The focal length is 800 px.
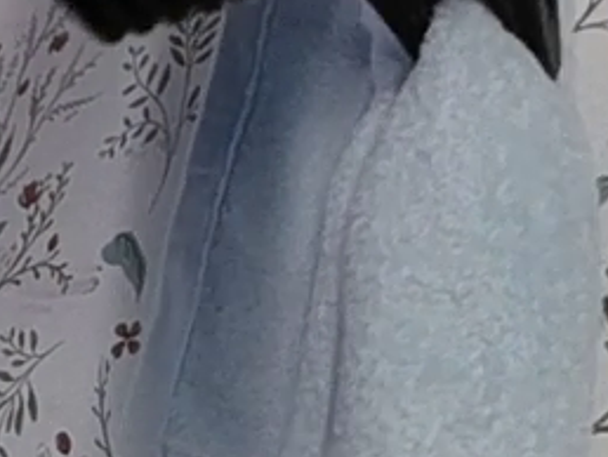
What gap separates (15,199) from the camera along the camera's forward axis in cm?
30.0

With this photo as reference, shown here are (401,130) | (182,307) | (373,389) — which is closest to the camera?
(373,389)

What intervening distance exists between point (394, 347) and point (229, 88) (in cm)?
13.1

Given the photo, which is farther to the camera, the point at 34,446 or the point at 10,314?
the point at 10,314

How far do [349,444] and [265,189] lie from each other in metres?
0.107

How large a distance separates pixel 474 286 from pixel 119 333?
0.142 meters

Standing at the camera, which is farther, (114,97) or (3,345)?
(114,97)

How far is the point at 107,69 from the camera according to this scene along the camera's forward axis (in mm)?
308

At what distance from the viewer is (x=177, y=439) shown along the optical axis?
8.22 inches

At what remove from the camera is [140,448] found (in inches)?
8.72

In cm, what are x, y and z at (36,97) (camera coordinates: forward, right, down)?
(32.3, -11.2, -5.5)

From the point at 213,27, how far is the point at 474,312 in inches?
7.43

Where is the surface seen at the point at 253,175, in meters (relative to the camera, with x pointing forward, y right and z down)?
(0.228, -0.014, -0.015)

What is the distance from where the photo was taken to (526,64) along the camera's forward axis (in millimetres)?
157

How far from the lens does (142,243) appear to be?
0.257 meters

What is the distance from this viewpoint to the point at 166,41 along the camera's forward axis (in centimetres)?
29.7

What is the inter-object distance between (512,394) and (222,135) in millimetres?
136

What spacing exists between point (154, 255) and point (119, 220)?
0.024 metres

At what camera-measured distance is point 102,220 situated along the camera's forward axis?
10.66 inches

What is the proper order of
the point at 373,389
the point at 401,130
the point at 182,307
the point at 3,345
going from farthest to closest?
1. the point at 3,345
2. the point at 182,307
3. the point at 401,130
4. the point at 373,389

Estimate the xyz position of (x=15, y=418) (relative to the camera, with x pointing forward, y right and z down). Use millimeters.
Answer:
(251, -97, 62)

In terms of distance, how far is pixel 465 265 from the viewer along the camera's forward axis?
0.137m

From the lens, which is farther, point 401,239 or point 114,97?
point 114,97
